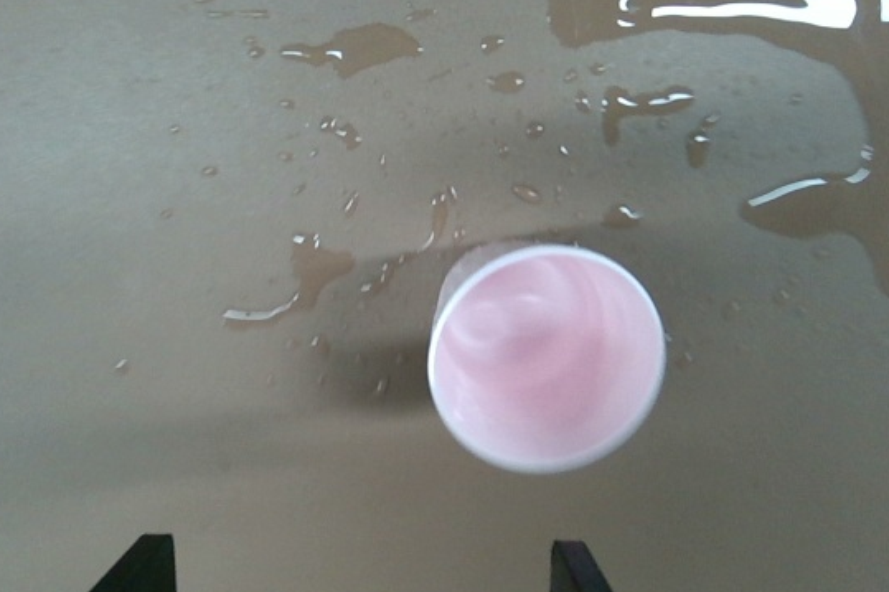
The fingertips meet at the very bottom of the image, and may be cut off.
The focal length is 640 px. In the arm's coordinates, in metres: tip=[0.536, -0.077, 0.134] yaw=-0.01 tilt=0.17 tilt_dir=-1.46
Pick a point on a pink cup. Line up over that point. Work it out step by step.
Pink cup: at (548, 350)
Where the gripper would land: (375, 390)
Offset right in the picture: about 0.074 m
Offset up in the picture: about 0.026 m
Picture right, in the arm's axes = (cos(yaw), sin(yaw)) = (cos(-0.01), sin(-0.01)) = (1.000, -0.010)
Picture up, in the arm's axes = (-sin(yaw), cos(yaw)) = (0.010, 1.000)
Move = offset right * picture right + offset up * picture up = 0.074 * (1.000, -0.010) + 0.026 * (0.010, 1.000) = (0.074, 0.025) m
Goal = tip + move = (0.536, -0.077) + (0.074, 0.025) = (0.610, -0.052) m
Distance to move = sqrt(0.074^2 + 0.025^2) = 0.078 m
Lined up before moving (within 0.02 m)? 0.078 >= 0.02, so no
